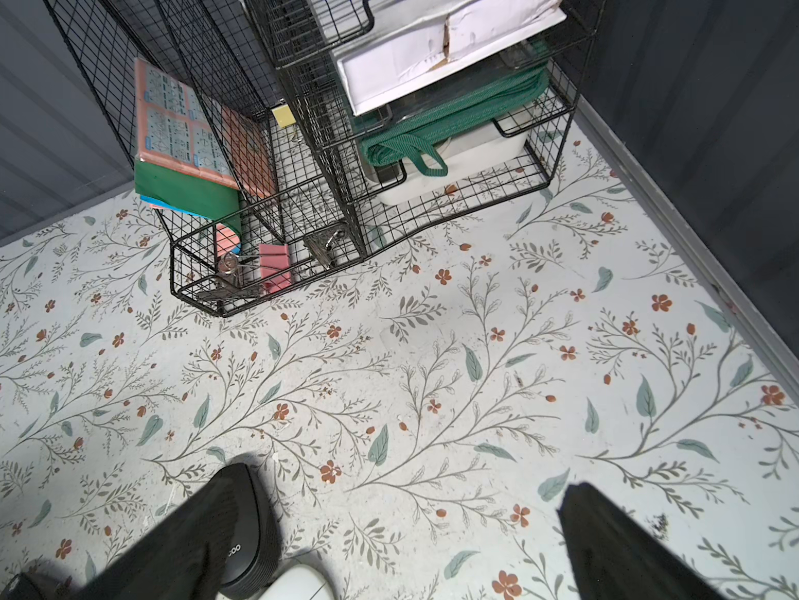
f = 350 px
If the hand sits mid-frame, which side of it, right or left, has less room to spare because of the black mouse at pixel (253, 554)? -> left
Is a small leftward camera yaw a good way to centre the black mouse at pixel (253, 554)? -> yes
